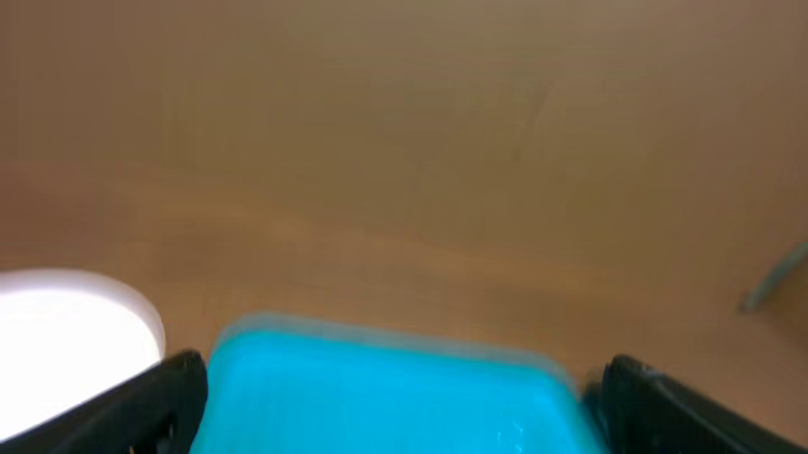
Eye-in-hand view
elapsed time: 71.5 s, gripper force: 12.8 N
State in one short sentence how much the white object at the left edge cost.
The photo can't show what the white object cost.
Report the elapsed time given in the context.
71.5 s
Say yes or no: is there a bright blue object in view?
Yes, there is.
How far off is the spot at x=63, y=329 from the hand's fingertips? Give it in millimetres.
376 millimetres.
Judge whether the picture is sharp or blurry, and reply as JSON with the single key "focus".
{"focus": "blurry"}
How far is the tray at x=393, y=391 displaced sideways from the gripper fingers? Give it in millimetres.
Left 13 millimetres.
